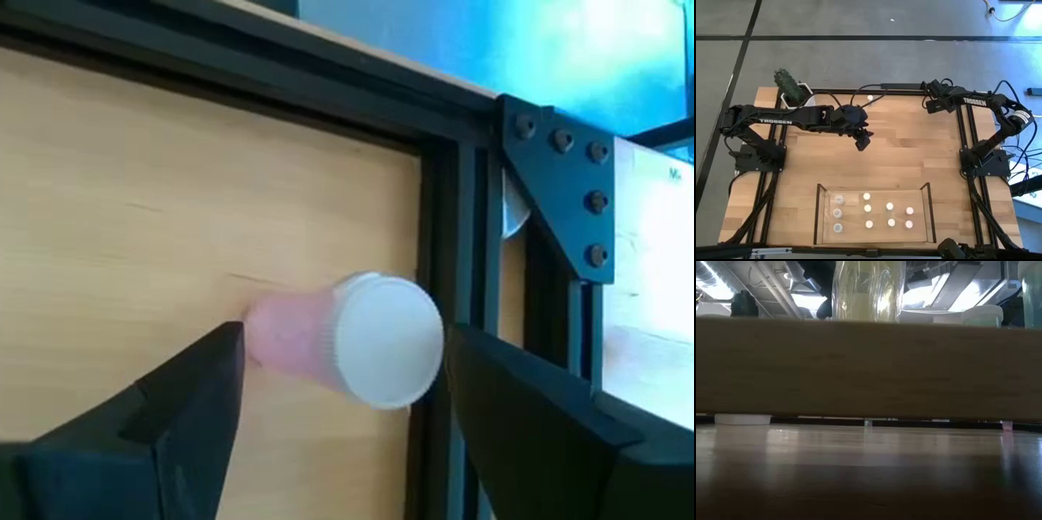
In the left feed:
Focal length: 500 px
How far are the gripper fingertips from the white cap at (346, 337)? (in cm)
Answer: 1.3 cm
